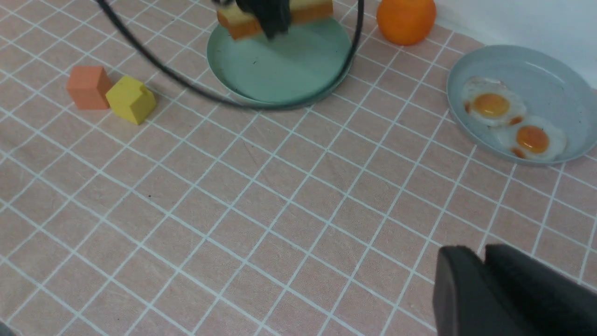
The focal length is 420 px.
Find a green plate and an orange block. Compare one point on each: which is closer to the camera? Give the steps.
Green plate: pixel (278, 71), depth: about 55.5 cm
Orange block: pixel (90, 83), depth: about 48.3 cm
Compare the depths: 48.3 < 55.5
Answer: orange block
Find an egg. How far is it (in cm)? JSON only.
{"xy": [494, 105], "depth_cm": 52.1}
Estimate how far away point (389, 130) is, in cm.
51.3
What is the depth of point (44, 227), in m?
0.430
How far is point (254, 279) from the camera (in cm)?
40.9
